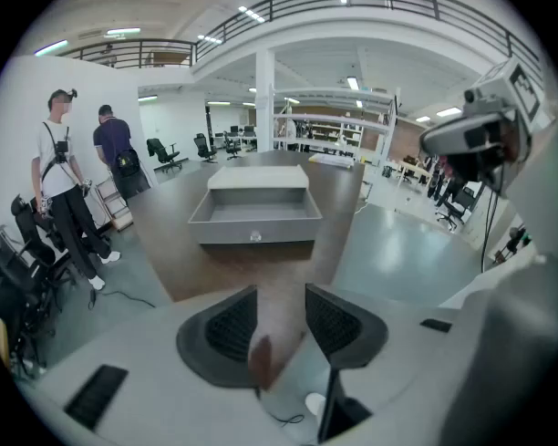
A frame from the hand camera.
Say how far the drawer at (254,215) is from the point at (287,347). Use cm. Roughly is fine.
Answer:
About 28 cm.
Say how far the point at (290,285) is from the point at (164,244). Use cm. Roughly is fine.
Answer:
About 30 cm.
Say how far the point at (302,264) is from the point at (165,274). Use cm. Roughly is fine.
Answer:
About 26 cm.
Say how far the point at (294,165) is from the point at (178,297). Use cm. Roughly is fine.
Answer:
About 84 cm.
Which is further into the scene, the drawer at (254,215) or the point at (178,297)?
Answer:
The drawer at (254,215).
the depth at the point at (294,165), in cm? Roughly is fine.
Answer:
About 82 cm.
